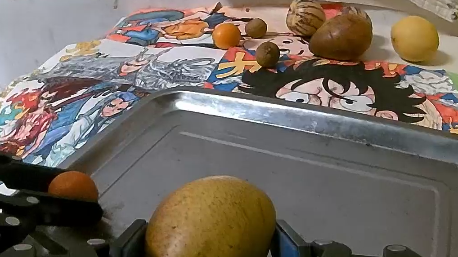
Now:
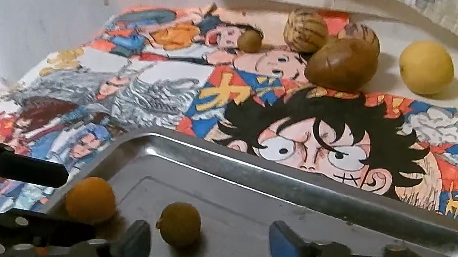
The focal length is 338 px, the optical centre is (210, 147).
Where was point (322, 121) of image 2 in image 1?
[330, 80]
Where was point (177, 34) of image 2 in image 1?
[187, 27]
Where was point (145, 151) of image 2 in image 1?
[175, 105]
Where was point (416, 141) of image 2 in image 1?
[414, 92]
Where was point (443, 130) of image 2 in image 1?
[436, 85]
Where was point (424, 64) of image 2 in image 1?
[413, 32]
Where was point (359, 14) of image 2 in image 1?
[351, 4]
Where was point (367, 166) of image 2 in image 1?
[374, 109]
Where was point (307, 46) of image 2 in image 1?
[308, 29]
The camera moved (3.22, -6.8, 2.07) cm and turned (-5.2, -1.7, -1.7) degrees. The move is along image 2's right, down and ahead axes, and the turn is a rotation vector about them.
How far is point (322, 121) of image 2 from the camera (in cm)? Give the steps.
In image 1: (330, 80)
Lens distortion: too large to triangulate
Depth: about 28.1 cm
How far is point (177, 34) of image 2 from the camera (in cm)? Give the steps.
In image 1: (187, 27)
Lens distortion: too large to triangulate
Depth: about 45.0 cm
